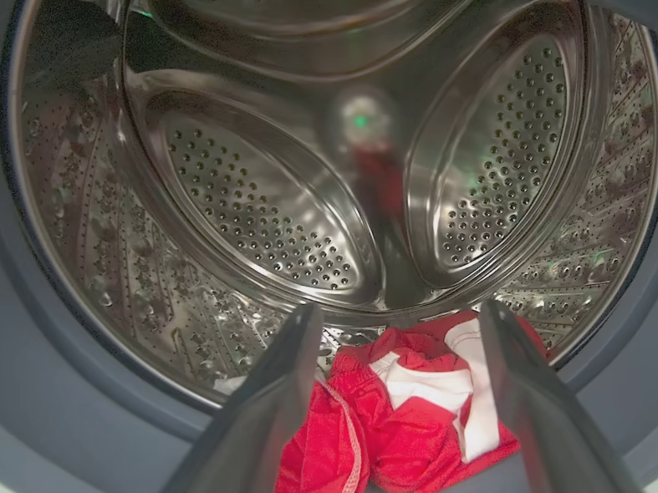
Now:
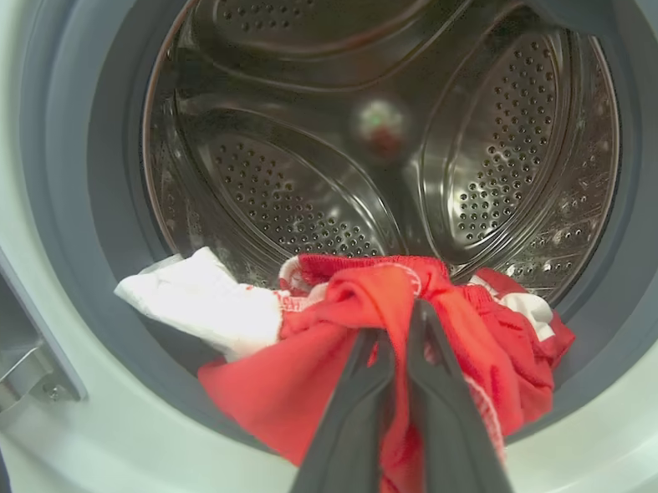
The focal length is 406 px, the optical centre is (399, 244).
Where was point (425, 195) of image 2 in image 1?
[408, 209]
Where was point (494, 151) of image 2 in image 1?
[490, 167]
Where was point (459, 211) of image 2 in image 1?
[445, 230]
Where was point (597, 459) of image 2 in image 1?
out of view
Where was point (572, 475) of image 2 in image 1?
out of view
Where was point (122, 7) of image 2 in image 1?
out of view
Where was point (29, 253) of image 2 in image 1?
out of view
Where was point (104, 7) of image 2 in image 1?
out of view
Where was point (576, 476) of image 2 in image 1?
out of view
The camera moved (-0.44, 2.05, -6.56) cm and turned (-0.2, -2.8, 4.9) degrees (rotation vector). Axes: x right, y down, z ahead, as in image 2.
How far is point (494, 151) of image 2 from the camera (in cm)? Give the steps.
In image 1: (490, 167)
Lens distortion: small
Corrected for the turn = (490, 167) rotated by (0.2, 2.8, -4.9) degrees = (504, 156)
Parallax in x = 504 − 494 = 10 px
Pixels from centre = 504 − 399 = 105 px
Depth = (focal length × move right − pixels from centre × move ahead) ÷ parallax = (406 × (-0.44) − 105 × (-6.56)) ÷ 10 = (-178.64 − (-688.8)) ÷ 10 = 510.16 ÷ 10 = 51.0 cm
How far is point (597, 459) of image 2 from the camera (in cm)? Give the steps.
In image 1: out of view, so can't triangulate
Depth by eye ≈ 27.3 cm
